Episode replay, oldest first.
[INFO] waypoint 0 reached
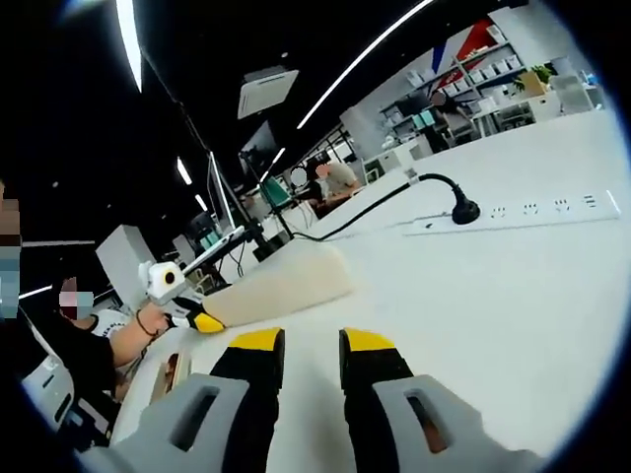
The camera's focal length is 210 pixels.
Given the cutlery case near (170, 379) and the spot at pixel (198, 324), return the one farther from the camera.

Farther: the spot at pixel (198, 324)

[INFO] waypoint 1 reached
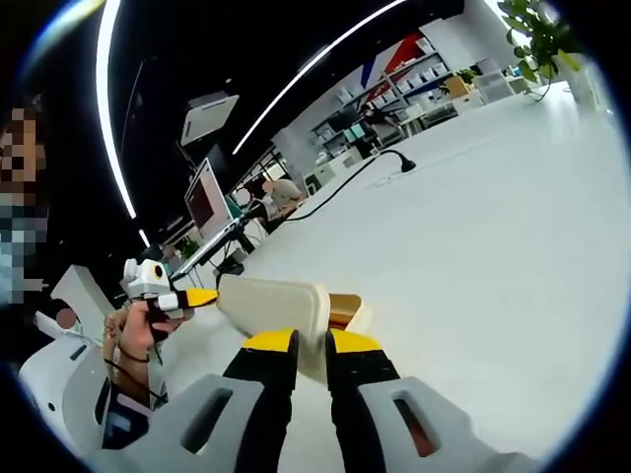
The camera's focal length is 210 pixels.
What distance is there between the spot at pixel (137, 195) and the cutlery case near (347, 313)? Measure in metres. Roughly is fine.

Looks like 4.8 metres.

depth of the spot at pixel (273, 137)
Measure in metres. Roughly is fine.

Its depth is about 5.6 metres.

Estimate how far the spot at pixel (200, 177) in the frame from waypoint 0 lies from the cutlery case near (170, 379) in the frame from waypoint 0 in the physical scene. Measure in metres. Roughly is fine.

Around 5.3 metres.

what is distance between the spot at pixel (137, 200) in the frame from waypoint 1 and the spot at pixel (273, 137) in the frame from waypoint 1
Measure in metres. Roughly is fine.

Somewhere around 4.1 metres.

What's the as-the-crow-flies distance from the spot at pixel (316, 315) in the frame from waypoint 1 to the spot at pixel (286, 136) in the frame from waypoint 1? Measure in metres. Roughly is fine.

They're about 6.1 metres apart.

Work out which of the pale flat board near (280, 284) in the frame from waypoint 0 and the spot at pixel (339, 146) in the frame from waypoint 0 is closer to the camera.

The nearer one is the pale flat board near (280, 284) in the frame from waypoint 0.

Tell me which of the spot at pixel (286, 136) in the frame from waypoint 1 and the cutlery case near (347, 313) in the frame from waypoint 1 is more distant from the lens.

The spot at pixel (286, 136) in the frame from waypoint 1 is further away.

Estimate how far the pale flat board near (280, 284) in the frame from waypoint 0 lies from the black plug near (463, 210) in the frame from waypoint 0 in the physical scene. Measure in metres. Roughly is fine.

I get 0.2 metres.

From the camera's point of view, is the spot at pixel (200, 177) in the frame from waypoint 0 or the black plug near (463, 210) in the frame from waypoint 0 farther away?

The spot at pixel (200, 177) in the frame from waypoint 0, I'd say.

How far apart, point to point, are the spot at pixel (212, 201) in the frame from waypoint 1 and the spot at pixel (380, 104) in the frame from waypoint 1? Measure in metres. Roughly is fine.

They're about 4.8 metres apart.

